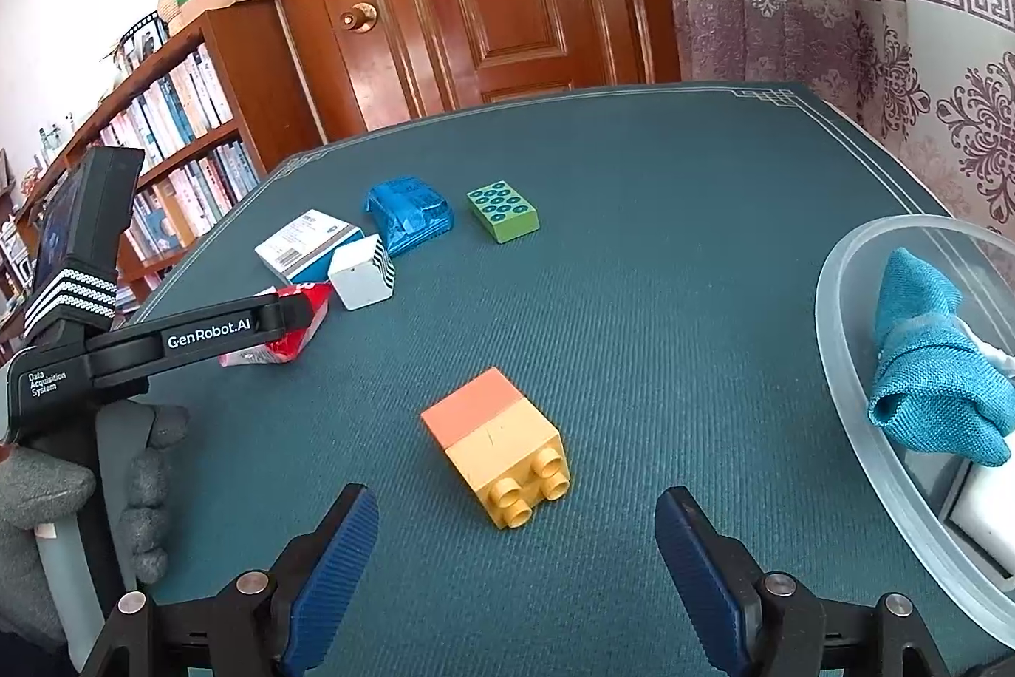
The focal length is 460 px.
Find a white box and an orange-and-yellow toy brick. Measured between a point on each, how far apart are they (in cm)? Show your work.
White box: pixel (363, 269), depth ≈ 24.5 cm
Orange-and-yellow toy brick: pixel (506, 449), depth ≈ 13.6 cm
Gap in the image plane ≈ 11.7 cm
Depth gap = 24.5 - 13.6 = 10.9 cm
Straight-line distance = sqrt(gap in the image plane^2 + depth gap^2) = sqrt(11.7^2 + 10.9^2) = 16.0 cm
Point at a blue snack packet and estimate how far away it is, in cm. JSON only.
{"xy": [408, 209], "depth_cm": 29.3}
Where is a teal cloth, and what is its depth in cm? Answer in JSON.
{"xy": [527, 676], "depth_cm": 11.4}
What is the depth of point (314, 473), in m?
0.185
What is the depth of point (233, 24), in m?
0.593
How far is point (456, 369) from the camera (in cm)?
21.0
